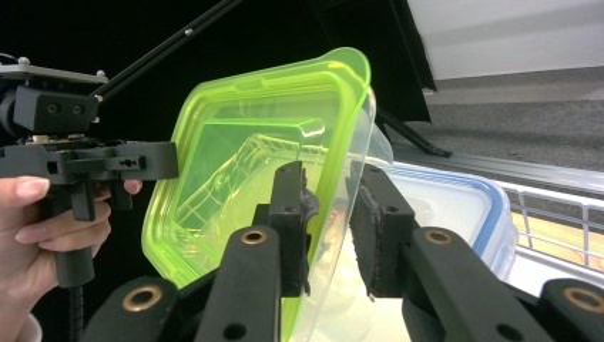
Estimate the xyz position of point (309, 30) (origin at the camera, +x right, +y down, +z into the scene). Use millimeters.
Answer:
(36, -604, 1333)

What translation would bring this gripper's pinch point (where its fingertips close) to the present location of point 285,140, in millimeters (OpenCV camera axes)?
(-18, -24, 69)

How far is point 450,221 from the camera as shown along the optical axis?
0.148 m

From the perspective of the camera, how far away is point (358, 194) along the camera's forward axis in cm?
9.7

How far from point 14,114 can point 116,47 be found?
0.918 m

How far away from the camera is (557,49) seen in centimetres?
133.9

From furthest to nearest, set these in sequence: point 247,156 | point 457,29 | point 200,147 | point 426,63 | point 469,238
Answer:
point 426,63 > point 457,29 > point 200,147 > point 247,156 > point 469,238

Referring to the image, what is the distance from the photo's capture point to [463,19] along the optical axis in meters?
1.472

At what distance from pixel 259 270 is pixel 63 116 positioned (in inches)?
9.49

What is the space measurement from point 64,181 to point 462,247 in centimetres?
21.4

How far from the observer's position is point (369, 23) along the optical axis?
1.287 meters

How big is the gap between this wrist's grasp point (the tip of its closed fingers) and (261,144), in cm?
9.2

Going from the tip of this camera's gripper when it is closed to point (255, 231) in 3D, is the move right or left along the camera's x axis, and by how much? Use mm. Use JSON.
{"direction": "left", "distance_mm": 20}

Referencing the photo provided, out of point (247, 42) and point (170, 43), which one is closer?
point (170, 43)

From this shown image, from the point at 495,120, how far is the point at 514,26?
420 millimetres

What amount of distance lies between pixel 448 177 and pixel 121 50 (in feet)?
3.633

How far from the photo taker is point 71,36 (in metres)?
0.905

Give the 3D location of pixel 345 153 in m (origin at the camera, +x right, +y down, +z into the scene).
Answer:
(0.014, -0.006, 0.099)

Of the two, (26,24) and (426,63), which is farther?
(426,63)

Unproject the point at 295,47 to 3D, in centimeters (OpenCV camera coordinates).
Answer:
(-2.5, -52.3, 131.6)

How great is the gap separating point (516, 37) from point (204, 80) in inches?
54.64

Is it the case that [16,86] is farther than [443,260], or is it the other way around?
[16,86]

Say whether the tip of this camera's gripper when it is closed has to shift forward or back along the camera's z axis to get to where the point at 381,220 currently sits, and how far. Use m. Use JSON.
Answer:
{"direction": "back", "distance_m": 0.035}

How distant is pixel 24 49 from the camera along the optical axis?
85.4 centimetres

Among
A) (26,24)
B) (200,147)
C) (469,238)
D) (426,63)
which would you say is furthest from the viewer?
(426,63)

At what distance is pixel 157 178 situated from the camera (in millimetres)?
195

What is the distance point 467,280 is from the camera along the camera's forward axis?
0.057 meters
